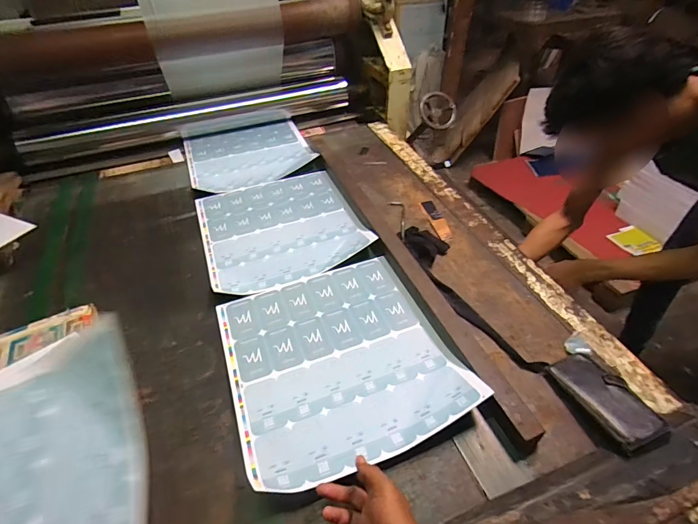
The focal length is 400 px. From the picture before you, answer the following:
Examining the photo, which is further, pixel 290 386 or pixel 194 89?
pixel 194 89

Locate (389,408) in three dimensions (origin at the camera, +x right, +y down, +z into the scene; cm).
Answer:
(6.1, 22.4, 60.5)

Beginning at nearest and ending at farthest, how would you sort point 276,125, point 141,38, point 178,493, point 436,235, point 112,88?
point 178,493 < point 436,235 < point 141,38 < point 112,88 < point 276,125

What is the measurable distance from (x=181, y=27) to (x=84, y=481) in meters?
1.096

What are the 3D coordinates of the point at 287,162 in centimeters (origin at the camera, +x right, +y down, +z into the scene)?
(-18.3, -29.4, 117.8)

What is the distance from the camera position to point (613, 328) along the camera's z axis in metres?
1.634

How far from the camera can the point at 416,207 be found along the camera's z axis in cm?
99.9

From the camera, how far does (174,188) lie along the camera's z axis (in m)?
1.078

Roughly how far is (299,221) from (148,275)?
35.4 centimetres

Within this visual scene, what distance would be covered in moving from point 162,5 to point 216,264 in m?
0.691

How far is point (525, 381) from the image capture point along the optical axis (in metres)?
0.648

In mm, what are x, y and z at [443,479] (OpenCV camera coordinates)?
(130, 297, 542)

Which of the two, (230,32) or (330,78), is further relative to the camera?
(330,78)

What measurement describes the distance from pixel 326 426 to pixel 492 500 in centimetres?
24.1

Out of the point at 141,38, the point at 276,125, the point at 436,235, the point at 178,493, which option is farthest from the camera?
the point at 276,125

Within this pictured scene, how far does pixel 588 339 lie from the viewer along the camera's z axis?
27.85 inches

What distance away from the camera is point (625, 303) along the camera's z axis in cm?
161.4

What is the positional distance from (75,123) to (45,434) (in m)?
1.122

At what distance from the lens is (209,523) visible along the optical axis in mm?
511

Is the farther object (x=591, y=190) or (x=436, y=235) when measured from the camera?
(x=591, y=190)

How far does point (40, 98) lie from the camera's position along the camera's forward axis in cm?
114.5

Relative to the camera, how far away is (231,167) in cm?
116.8

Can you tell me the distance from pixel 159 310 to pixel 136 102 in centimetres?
79.2
